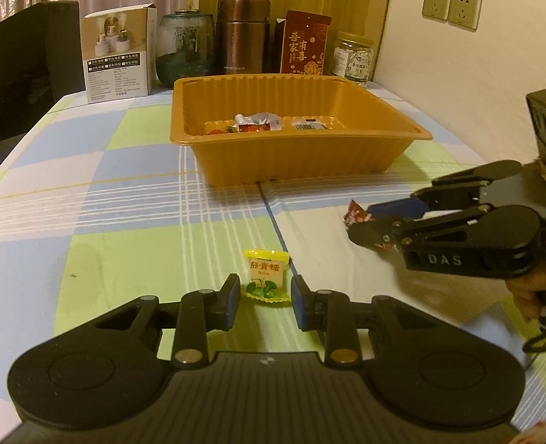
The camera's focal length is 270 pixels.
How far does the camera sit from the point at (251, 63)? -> 0.476 metres.
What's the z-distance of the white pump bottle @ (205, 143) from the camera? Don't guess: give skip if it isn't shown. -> skip
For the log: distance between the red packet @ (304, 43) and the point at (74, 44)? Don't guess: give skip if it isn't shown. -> 0.720 metres.
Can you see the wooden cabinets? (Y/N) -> N.
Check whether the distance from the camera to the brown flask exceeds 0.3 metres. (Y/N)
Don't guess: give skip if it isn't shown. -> Y.
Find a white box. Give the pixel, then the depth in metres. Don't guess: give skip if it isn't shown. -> (117, 54), 0.349 metres
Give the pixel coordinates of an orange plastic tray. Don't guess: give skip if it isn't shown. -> (302, 157)
